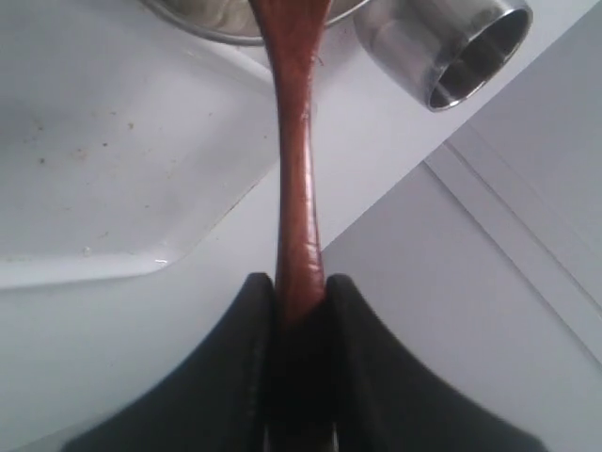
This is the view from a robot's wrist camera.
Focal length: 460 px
The estimated depth of the spoon @ (x=293, y=142) from the camera is 10.9 centimeters.
From the lens, point (x=446, y=364) is about 102.3 centimeters away.
The camera is separated from point (x=213, y=229) by 39.9 centimeters.
Ranking point (x=23, y=14) and point (x=461, y=298) by depth, the farther comes out as point (x=461, y=298).
Of point (x=468, y=18) and point (x=513, y=275), the one farther from the camera is point (x=513, y=275).
